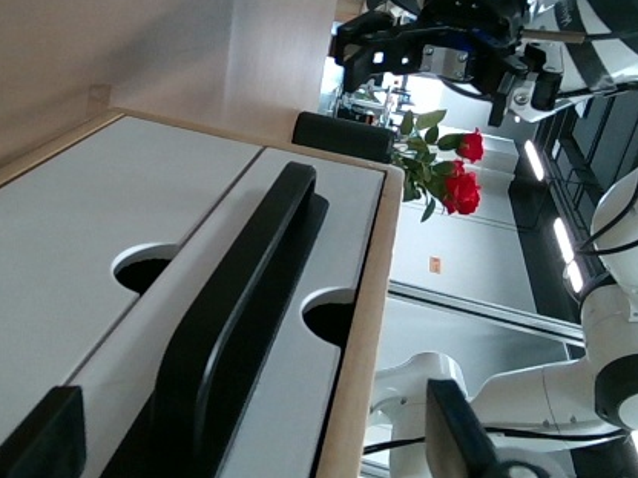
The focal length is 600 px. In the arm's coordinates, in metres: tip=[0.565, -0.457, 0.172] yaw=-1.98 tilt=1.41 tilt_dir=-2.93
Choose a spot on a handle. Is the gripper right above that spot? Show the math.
Handle: at (160, 474)
Where the gripper would land: (209, 381)
Gap right in the picture ≈ -0.026 m
Gap up in the picture ≈ -0.006 m
Picture right, in the arm's axes = (cos(yaw), sin(yaw)) = (cos(-1.98), sin(-1.98)) = (-0.398, -0.917)
Picture up, in the arm's axes = (-sin(yaw), cos(yaw)) = (0.917, -0.398)
Move = gap right × picture right + gap up × picture up = -0.026 × (-0.398, -0.917) + (-0.006) × (0.917, -0.398) = (0.005, 0.026) m
Target = tip + move = (0.565, -0.457) + (0.005, 0.026) = (0.570, -0.431) m
Distance to move = √(0.005² + 0.026²) = 0.026 m
Lined up (within 0.02 m)? 0.026 ≥ 0.02, so no
